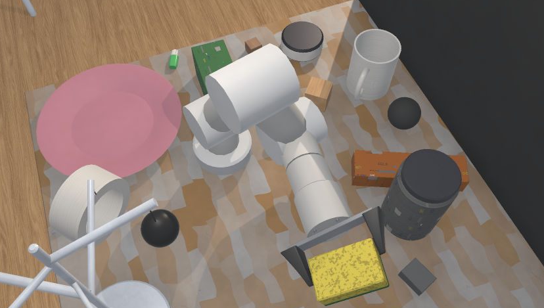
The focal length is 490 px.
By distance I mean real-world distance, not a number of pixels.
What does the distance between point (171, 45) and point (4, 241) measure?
103.8 cm

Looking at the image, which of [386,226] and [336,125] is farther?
[336,125]

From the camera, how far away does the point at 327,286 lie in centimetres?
62.1

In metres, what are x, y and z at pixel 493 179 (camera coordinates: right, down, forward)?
(0.374, 0.043, 0.829)

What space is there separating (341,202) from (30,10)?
210.6cm

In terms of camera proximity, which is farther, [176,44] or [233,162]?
[176,44]

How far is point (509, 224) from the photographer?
813mm

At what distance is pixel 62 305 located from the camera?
0.74 metres

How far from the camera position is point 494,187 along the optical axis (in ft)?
2.74

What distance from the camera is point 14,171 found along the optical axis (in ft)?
6.06

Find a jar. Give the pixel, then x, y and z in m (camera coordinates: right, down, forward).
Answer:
[420, 194], at (0.204, 0.055, 0.674)

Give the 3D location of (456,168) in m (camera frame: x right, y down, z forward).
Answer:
(0.261, 0.020, 0.695)

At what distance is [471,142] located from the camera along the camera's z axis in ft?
2.81

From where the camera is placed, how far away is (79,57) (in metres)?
2.14

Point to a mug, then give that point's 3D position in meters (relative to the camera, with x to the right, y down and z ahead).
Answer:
(370, 71), at (0.175, -0.147, 0.875)

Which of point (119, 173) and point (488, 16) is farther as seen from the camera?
point (119, 173)

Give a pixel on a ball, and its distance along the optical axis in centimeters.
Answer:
(159,228), 49.5 centimeters

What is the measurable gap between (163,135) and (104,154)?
10.9cm

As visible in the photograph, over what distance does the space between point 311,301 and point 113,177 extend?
346 millimetres

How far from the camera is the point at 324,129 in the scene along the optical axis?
761 mm

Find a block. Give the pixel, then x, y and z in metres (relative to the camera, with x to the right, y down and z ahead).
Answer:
[319, 92], at (0.087, -0.112, 0.901)
